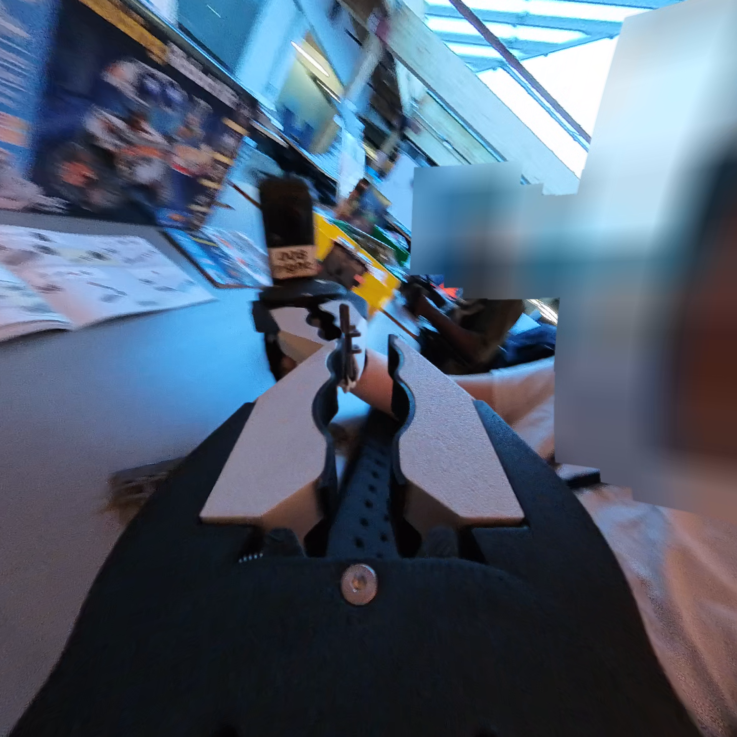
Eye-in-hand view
From the viewpoint of this photo, the picture box at (131, 131) is 13.5 inches away.
From the lens, the grey table at (119, 379) is about 10.0 inches away.
For the surface at (114, 173) versus the open instruction booklet at (91, 271), the deeper object is the surface at (114, 173).
The surface at (339, 241) sits 19.8 inches from the camera.
Measured from the camera, the surface at (308, 525) is 3.0 inches away.
The surface at (30, 215) lies at roughly 12.6 inches from the camera.
